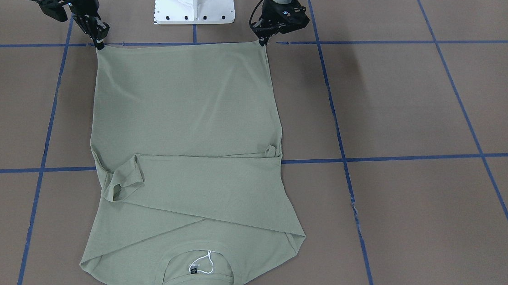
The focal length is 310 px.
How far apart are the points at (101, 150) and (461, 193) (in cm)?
96.5
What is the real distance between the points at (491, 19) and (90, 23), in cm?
132.1
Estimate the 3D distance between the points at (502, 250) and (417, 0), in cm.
83.0
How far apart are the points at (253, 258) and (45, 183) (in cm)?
54.7
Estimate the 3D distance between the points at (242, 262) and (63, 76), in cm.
71.7
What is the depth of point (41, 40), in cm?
97.4
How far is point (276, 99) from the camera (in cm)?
92.3
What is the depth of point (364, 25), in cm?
106.6
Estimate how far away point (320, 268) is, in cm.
74.3
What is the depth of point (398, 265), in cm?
75.3
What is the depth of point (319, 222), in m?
0.79
